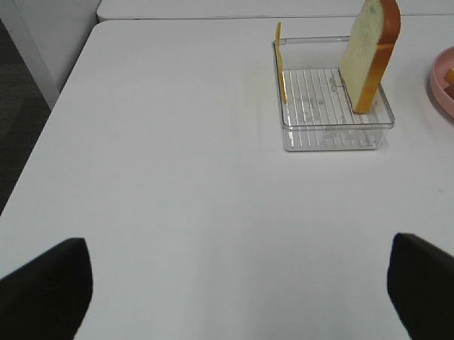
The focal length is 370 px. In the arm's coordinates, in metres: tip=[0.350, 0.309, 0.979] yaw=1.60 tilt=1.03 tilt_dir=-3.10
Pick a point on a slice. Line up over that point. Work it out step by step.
Slice: at (375, 30)
Where the gripper would land: below the image
Gap right in the image ≈ 0.164 m
Gap up in the image ≈ 0.353 m
Image right, in the arm's axes = (cos(yaw), sin(yaw)) = (cos(1.60), sin(1.60)) = (-0.029, 1.000)
Image up, in the arm's axes = (-sin(yaw), cos(yaw)) = (-1.000, -0.029)
Move = gap right × image right + gap up × image up = 0.164 × (-0.029, 1.000) + 0.353 × (-1.000, -0.029) = (-0.358, 0.154) m
New position = tip + move = (0.350, 0.309) + (-0.358, 0.154) = (-0.008, 0.463) m
Length of the move = √((-0.358)² + 0.154²) = 0.390 m
Already lined up (within 0.02 m)? 0.390 ≥ 0.02, so no
